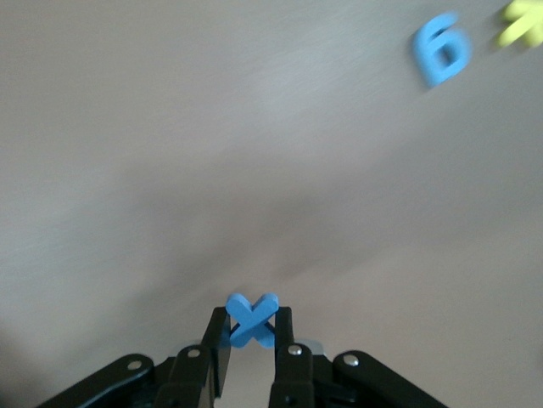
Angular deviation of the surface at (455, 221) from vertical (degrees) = 90
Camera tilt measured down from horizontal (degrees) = 80
